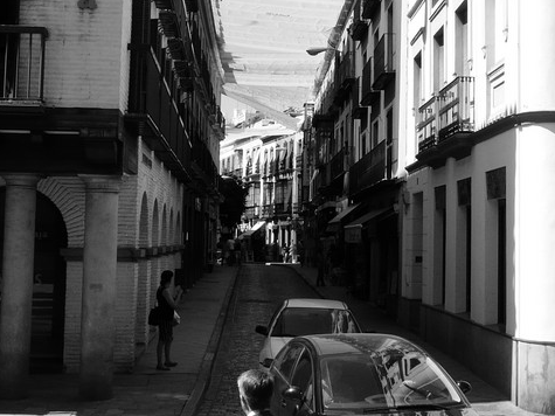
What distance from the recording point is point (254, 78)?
7488 centimetres

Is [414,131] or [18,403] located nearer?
[18,403]

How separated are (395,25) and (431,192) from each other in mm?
8382

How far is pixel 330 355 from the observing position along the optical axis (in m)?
9.41

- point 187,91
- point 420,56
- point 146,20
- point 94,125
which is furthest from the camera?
point 187,91

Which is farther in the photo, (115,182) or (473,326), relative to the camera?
(473,326)

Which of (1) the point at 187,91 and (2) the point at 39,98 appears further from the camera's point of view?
(1) the point at 187,91

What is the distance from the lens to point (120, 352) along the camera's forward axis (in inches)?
633

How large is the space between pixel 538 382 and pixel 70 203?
774 centimetres

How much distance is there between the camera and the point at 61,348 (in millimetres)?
16043

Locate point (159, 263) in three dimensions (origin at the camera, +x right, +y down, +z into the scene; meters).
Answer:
(-2.69, 1.26, 22.26)

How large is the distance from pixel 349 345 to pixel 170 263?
16465 mm

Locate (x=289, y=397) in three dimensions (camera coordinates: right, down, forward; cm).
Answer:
(11, 171, 877)

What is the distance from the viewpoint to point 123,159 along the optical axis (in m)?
14.1

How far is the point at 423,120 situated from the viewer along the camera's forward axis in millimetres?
21667

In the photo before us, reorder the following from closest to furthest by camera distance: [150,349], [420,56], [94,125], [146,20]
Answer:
[94,125] → [146,20] → [150,349] → [420,56]

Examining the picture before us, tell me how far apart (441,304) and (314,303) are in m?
5.26

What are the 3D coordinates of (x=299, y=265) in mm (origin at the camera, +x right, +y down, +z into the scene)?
(1604, 4089, 68600)

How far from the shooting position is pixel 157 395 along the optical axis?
1418cm

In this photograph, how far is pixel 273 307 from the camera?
31.5 metres

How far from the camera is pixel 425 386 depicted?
9102 mm

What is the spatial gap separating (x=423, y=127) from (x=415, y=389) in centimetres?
1324

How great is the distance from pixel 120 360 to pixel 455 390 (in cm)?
818
